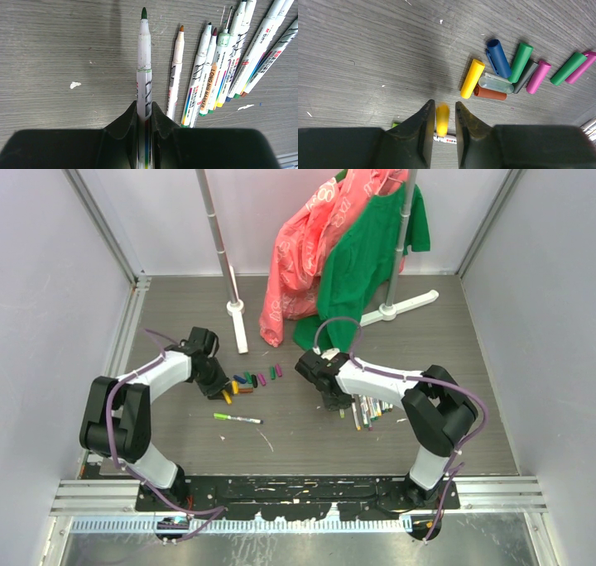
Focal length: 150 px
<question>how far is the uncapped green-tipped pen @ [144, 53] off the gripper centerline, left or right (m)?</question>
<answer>right: 0.001 metres</answer>
